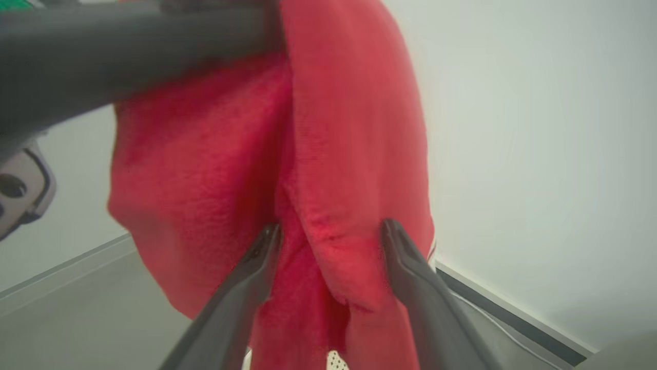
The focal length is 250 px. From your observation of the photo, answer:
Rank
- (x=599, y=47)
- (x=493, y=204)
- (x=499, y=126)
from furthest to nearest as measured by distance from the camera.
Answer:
1. (x=493, y=204)
2. (x=499, y=126)
3. (x=599, y=47)

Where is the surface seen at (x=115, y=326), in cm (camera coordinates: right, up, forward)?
(-48.0, -27.6, 55.1)

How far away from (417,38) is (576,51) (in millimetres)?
256

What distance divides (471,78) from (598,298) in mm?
475

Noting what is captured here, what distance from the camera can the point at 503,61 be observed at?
0.408 meters

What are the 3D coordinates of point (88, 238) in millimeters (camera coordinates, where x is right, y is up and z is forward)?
(-578, -81, 589)

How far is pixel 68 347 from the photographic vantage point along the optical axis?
499 mm

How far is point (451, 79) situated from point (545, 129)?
0.182 metres

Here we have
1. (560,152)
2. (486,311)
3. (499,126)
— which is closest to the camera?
(560,152)

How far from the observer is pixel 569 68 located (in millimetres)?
355

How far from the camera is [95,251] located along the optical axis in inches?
24.84

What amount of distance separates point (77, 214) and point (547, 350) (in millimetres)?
1045

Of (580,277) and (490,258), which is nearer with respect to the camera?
(580,277)

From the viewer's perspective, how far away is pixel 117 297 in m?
0.613

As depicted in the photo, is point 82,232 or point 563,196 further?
point 82,232

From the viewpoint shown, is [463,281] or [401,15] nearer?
[401,15]

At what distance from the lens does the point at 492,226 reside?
536 millimetres

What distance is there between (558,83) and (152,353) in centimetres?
88.7

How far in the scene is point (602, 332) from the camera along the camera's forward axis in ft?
1.513

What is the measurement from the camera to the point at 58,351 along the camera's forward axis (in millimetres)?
478

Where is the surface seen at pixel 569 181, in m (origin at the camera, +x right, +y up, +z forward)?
(0.408, 0.039, 0.411)

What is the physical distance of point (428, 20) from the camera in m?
0.458
